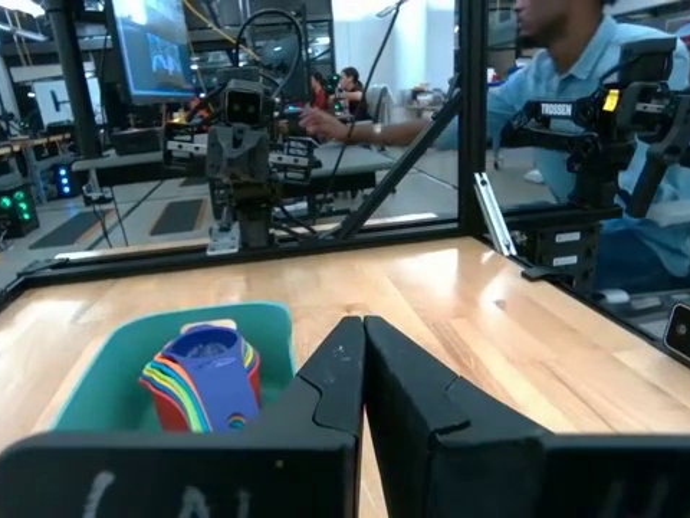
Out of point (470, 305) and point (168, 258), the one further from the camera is point (168, 258).
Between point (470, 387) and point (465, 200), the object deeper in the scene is point (465, 200).
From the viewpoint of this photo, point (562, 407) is 14.7 in away.
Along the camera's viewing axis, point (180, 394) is 11.8 in out.
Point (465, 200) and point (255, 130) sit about 15.1 in from each other.
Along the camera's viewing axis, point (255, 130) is 22.2 in out.
